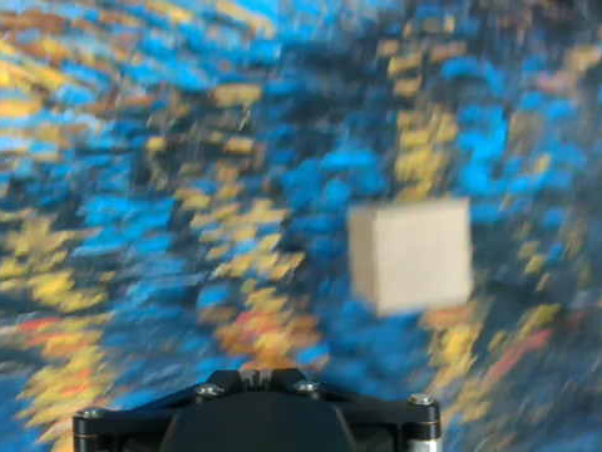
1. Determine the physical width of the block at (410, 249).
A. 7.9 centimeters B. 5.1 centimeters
A
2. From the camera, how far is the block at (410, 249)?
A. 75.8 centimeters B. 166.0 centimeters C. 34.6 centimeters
C
